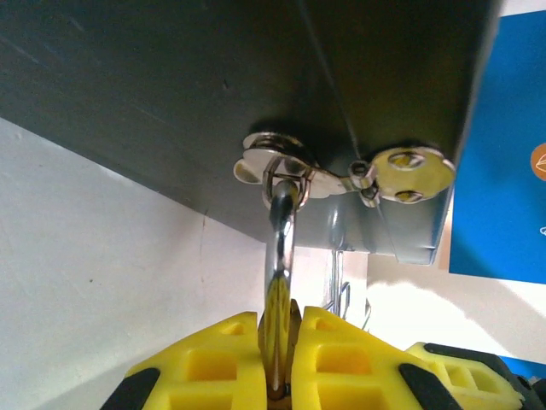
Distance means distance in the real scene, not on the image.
the spot at (249,292) / the spot at (416,33) distance ... 151 mm
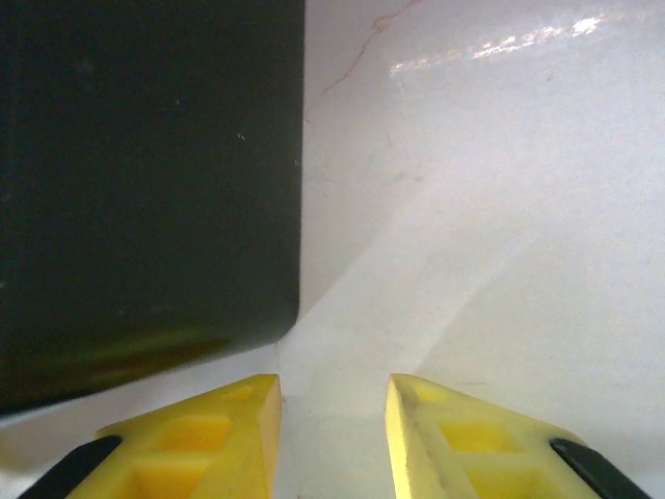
the spot at (534,70) / the spot at (660,341) distance ... 59 mm
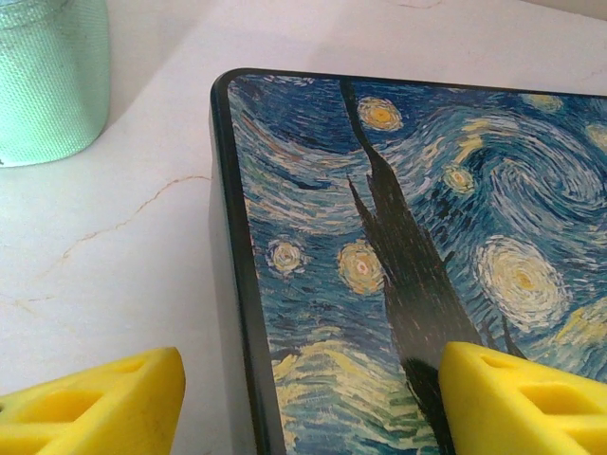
the spot at (373,387) / the spot at (321,382) distance ... 13 mm
